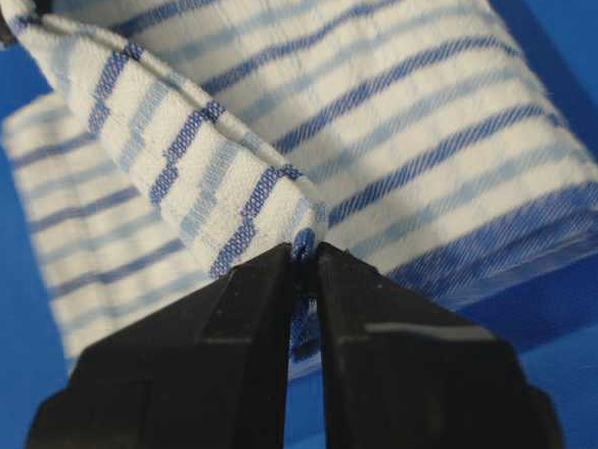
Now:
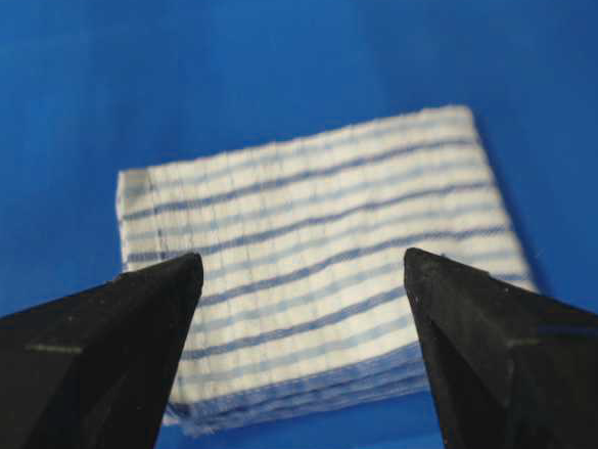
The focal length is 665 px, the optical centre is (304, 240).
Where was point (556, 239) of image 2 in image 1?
[554, 71]
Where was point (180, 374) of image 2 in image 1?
hidden
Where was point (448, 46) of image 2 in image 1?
out of view
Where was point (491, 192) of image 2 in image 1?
[451, 25]
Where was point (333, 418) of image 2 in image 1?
[299, 387]
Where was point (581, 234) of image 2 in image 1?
[588, 55]
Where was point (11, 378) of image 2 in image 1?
on the gripper
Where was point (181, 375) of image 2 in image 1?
hidden
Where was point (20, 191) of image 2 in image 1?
out of view
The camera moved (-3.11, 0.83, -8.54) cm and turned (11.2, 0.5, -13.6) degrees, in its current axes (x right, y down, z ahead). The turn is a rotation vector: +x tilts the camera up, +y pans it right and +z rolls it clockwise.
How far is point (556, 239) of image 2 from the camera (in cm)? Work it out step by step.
Match in image 1: (554, 71)
Lens distortion: small
Without the rotation = (554, 71) rotated by (-11.2, -0.5, 13.6) degrees = (559, 264)
Parallax in y = 264 − 239 = 25 px
Pixels from centre = 264 − 240 = 24 px
Depth = (focal length × move down − pixels from centre × move ahead) / parallax = (665 × 0.83 − 24 × (-8.54)) / 25 = (551.95 − (-204.96)) / 25 = 756.91 / 25 = 30.3 cm
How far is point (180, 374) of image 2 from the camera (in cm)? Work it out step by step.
Match in image 1: hidden, so can't triangulate
Depth by eye ≈ 28.9 cm
